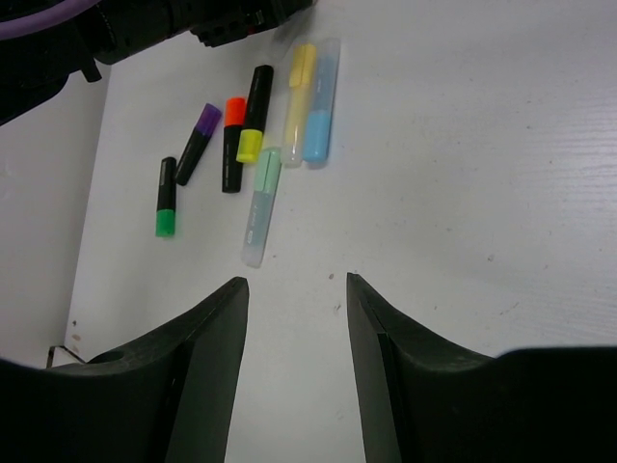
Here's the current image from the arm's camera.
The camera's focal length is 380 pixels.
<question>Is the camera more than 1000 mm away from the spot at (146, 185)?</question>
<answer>no</answer>
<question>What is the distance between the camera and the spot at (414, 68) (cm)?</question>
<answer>approx. 30.4 cm</answer>
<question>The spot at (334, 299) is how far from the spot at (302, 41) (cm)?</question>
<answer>approx. 25.9 cm</answer>
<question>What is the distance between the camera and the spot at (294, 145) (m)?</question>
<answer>approx. 0.365 m</answer>
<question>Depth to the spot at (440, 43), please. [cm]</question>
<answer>approx. 29.3 cm</answer>
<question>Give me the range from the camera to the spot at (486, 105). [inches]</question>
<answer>approx. 10.5 in</answer>
